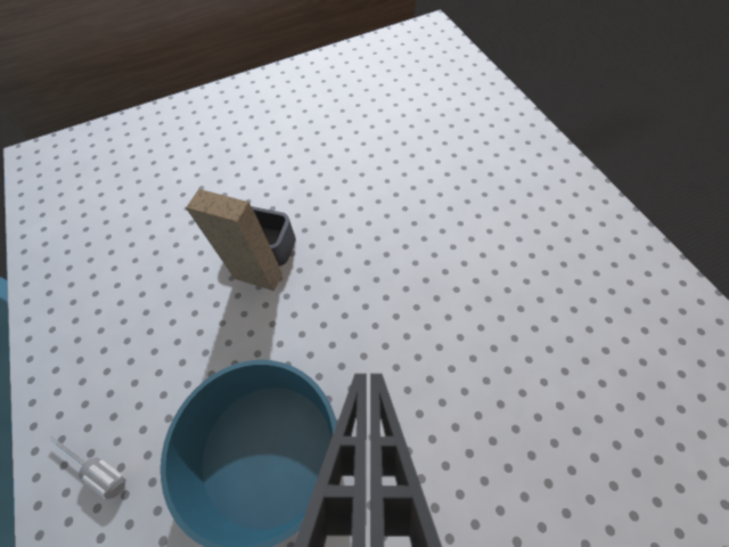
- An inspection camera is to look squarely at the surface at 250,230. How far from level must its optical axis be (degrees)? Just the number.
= 0
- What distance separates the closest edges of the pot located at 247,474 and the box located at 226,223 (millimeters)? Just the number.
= 105
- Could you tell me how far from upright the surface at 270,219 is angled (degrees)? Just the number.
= 0
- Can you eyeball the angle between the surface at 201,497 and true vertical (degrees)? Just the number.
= 13
